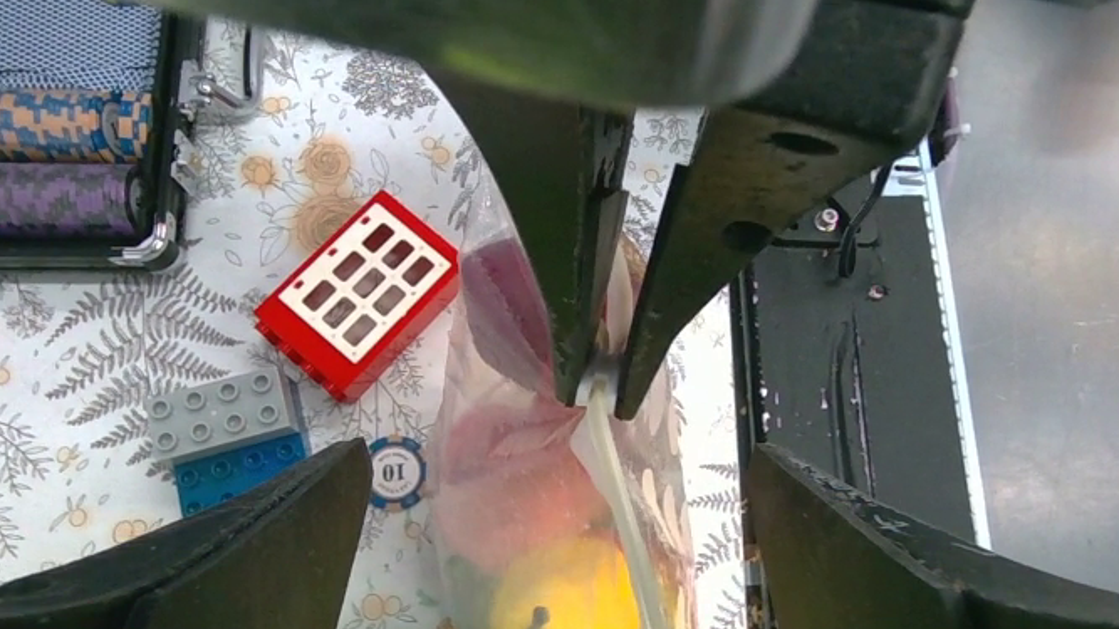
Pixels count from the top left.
If the robot shifts sideways to the camera's left, does it go away from or toward the grey-blue block at pixel (210, 420)? Toward.
If the grey-blue block at pixel (210, 420) swapped spots with whatever lies at the centre of the frame, would the grey-blue block at pixel (210, 420) head left or right? Right.
